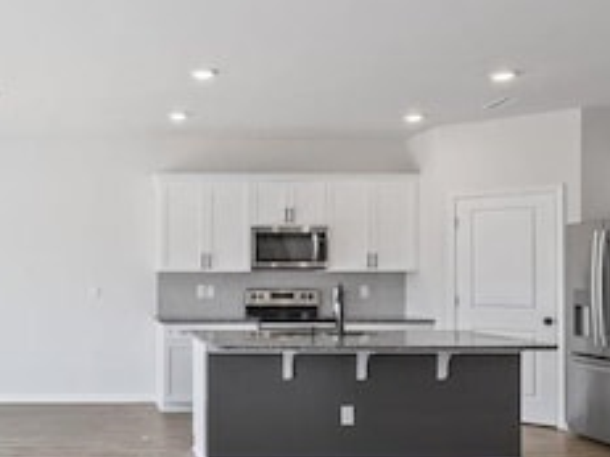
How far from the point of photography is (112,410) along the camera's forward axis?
685 centimetres

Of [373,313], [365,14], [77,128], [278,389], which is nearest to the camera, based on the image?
[365,14]

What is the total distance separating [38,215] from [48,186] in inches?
12.2

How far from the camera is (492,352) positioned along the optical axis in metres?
5.38

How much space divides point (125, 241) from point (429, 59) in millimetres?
3501

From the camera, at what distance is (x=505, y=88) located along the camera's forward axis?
6.16m

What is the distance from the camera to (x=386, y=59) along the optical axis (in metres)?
5.19

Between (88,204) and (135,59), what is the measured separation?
2.89m

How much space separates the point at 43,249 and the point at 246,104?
2.55m

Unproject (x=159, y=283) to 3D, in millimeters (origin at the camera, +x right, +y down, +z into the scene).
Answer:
(-1467, 555, 7440)

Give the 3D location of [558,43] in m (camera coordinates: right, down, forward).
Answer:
(1.39, -1.07, 5.09)

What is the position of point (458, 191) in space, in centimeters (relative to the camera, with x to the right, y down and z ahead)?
(129, -31, 755)

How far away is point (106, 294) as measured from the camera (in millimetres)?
7303

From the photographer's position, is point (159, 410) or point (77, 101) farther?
point (159, 410)

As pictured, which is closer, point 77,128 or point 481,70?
point 481,70

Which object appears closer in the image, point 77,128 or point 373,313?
point 77,128

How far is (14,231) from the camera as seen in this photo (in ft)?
23.1

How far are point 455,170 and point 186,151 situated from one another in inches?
98.6

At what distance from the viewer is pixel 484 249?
7.35 metres

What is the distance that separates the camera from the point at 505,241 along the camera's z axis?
725 centimetres

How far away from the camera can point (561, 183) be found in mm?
7030

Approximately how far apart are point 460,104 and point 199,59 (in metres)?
2.57

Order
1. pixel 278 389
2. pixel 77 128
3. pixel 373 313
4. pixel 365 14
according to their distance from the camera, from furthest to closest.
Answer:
pixel 373 313, pixel 77 128, pixel 278 389, pixel 365 14
